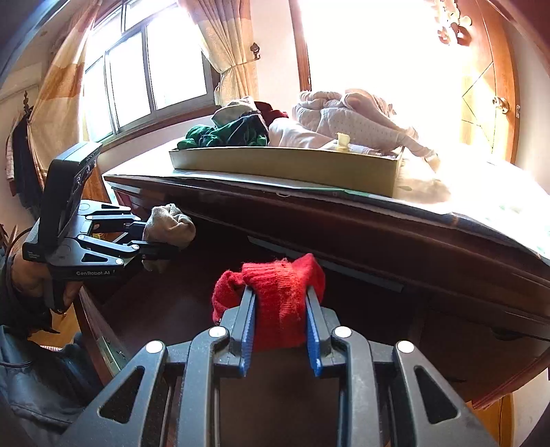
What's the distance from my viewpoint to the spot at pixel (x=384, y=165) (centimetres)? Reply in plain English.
The estimated depth of the spot at pixel (x=384, y=165) from the camera is 13.1 centimetres.
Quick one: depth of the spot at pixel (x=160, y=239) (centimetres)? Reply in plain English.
The spot at pixel (x=160, y=239) is at a depth of 21.5 centimetres.
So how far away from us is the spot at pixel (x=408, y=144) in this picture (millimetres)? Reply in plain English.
Along the camera's viewing axis, the spot at pixel (x=408, y=144) is 153 millimetres out.
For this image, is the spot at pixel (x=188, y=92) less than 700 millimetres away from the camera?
no
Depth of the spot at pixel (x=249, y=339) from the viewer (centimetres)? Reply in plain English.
From the viewpoint of this photo, the spot at pixel (x=249, y=339) is 8.1 centimetres away.
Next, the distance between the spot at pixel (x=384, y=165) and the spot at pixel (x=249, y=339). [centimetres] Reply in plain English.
A string stretched from the spot at pixel (x=384, y=165) to the spot at pixel (x=249, y=339) would measure 13.8 centimetres.
